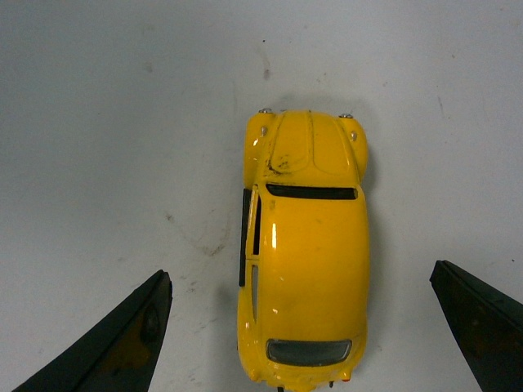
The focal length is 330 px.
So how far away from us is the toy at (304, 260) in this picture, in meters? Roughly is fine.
0.09 m
